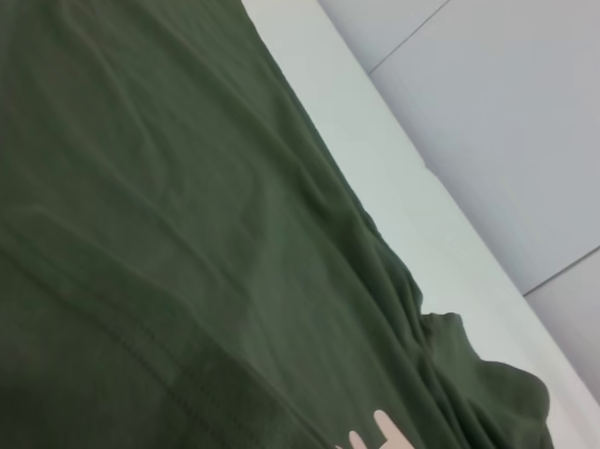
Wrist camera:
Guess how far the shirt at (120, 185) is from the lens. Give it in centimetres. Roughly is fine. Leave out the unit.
29
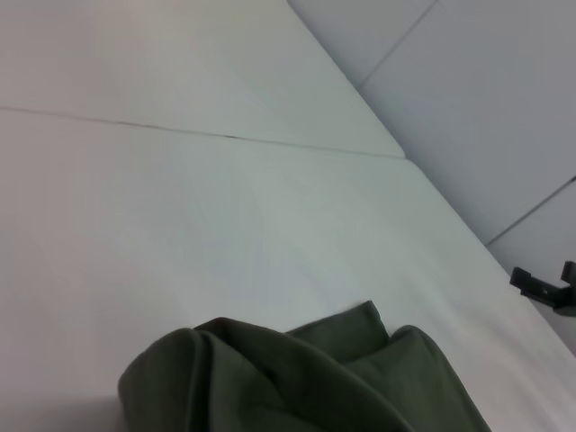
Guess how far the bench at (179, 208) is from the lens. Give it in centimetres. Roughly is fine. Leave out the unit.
47
